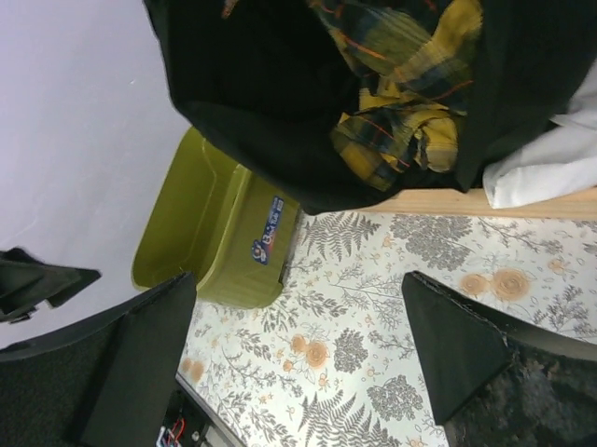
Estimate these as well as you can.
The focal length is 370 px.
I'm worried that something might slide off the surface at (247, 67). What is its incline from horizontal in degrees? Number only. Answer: 79
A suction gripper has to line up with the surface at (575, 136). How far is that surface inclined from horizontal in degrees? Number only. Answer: 31
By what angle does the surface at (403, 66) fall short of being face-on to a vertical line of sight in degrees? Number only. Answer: 89
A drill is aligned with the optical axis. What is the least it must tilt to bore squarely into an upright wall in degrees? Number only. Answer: 42
